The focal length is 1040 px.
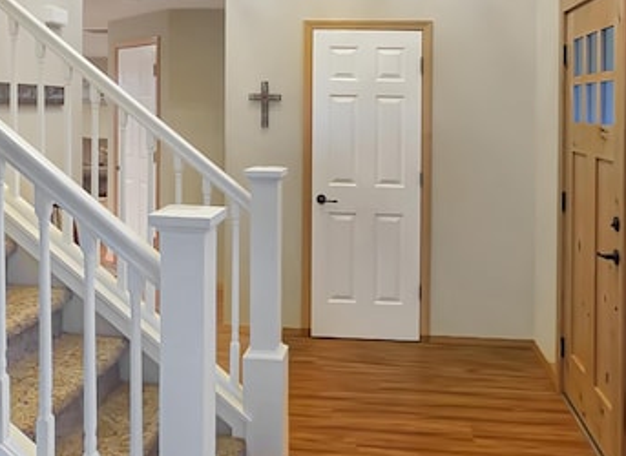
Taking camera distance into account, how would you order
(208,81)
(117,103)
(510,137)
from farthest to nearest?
(208,81) → (510,137) → (117,103)

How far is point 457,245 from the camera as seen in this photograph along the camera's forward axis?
6.58 m

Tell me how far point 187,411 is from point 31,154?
64cm

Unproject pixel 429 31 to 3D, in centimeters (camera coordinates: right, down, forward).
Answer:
(71, -120, 653)

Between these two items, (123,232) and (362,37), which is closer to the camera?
(123,232)

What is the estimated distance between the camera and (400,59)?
6560mm

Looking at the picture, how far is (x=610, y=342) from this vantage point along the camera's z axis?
4262mm

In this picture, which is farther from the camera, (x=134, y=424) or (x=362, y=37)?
(x=362, y=37)

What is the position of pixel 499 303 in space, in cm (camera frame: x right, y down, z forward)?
(115, 47, 656)

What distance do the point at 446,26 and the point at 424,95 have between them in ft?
1.44

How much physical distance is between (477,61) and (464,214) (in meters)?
0.94

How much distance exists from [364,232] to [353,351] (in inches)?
30.6

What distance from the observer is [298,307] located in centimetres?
666

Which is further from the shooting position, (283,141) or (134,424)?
(283,141)

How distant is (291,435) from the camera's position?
4.53 meters

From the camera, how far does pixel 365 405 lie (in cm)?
507

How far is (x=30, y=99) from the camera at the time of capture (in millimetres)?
5288

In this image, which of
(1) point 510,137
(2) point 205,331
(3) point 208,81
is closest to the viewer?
(2) point 205,331

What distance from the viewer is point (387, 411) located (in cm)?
498

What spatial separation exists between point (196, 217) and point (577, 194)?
331 centimetres

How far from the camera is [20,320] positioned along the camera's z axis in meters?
3.25

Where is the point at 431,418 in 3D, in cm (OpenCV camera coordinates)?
(55, 89, 488)

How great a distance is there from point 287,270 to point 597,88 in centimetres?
264
